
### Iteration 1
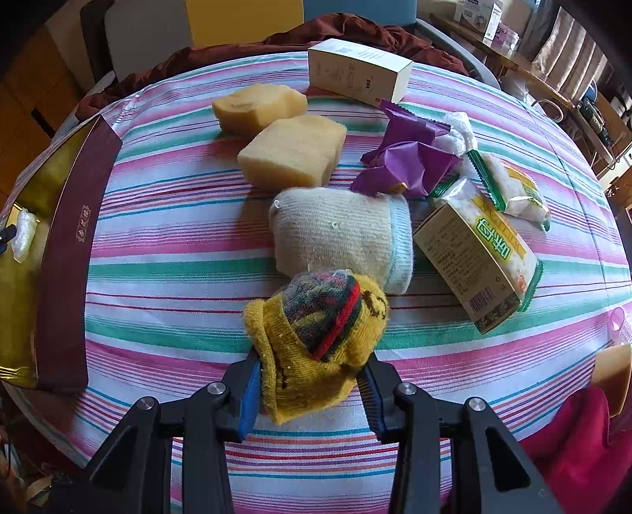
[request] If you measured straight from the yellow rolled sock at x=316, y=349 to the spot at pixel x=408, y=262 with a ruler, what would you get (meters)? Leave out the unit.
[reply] 0.059

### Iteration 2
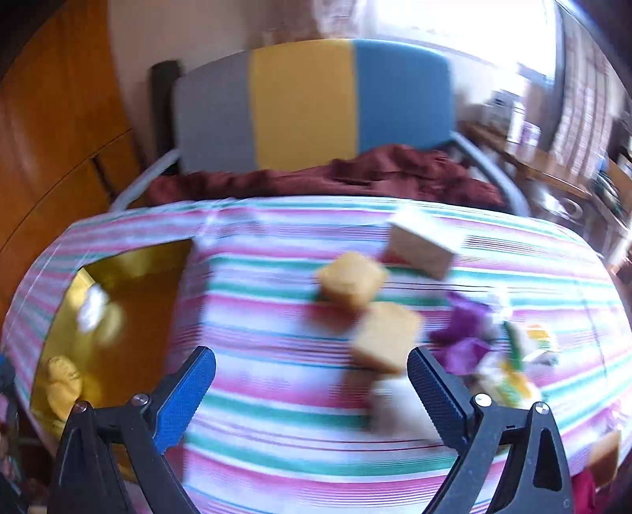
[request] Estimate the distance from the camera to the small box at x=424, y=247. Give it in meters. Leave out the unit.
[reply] 0.279
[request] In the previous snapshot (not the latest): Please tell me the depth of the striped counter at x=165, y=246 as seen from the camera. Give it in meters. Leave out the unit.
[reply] 0.153
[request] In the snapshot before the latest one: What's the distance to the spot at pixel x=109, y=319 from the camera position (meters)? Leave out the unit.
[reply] 0.129
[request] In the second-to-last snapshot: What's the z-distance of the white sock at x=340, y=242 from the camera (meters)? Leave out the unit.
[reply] 0.112
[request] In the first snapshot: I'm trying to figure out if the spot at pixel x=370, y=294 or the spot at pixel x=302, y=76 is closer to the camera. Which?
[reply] spot at pixel x=370, y=294
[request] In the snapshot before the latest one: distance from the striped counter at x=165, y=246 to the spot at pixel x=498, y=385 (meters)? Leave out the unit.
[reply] 0.255
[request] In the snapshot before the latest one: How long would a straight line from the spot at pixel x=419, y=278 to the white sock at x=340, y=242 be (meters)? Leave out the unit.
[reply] 0.066
